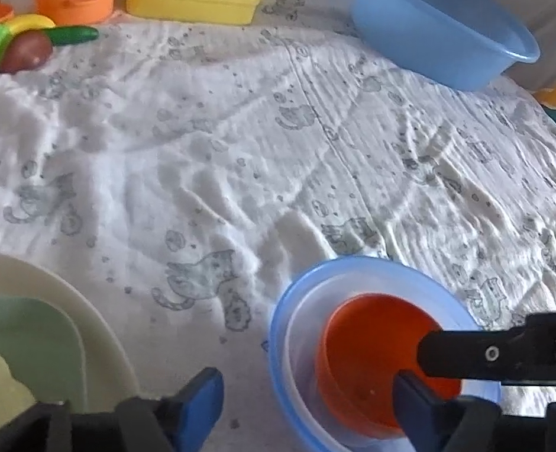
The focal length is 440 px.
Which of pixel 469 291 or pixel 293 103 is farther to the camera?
pixel 293 103

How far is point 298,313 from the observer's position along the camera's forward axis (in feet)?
0.526

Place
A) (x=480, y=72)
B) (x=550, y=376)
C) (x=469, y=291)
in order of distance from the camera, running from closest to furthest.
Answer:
(x=550, y=376)
(x=469, y=291)
(x=480, y=72)

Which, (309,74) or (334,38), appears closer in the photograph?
(309,74)

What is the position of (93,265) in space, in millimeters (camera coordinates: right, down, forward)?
(-92, 18, 205)

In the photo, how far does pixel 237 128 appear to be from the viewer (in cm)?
31.7

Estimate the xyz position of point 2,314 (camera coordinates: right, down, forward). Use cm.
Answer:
(-12.1, 3.5, 16.1)

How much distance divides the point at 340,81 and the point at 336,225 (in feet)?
0.669

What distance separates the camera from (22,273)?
17.3 cm

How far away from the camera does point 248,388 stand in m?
0.183

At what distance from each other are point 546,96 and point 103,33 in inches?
27.03

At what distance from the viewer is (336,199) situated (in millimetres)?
290

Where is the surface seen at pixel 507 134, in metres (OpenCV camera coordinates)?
(0.259, -0.110, 0.445)

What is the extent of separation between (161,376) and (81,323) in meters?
0.041

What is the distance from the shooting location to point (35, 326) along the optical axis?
6.37 inches

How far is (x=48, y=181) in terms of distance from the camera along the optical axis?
0.237 m

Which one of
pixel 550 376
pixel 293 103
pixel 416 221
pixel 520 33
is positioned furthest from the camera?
pixel 520 33

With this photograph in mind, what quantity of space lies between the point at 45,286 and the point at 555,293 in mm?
330

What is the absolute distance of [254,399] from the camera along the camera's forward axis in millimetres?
180

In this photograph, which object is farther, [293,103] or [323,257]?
[293,103]

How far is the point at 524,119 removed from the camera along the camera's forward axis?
0.498 m

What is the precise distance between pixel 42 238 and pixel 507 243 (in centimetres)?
31.1

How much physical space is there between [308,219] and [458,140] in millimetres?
220
